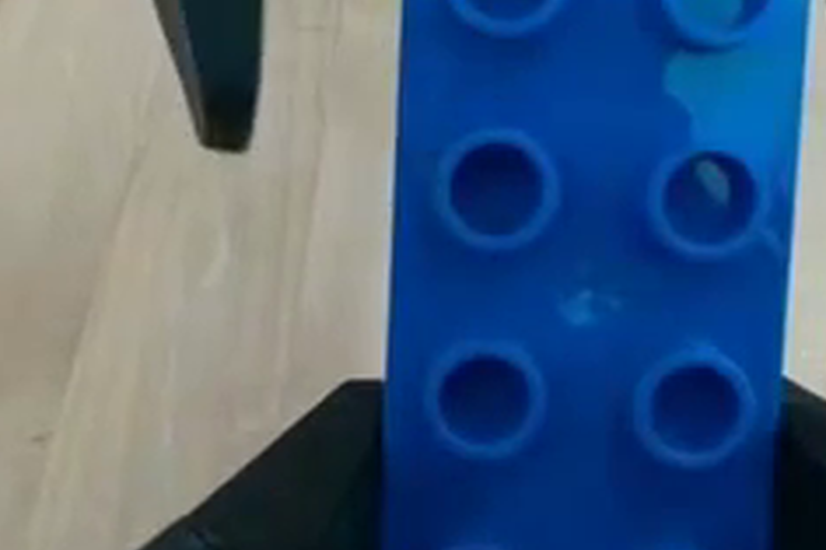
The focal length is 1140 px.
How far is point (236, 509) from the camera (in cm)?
7.6
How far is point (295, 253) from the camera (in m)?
0.278
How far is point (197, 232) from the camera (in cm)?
27.5
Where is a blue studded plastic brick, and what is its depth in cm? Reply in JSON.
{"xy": [603, 29], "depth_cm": 9.1}
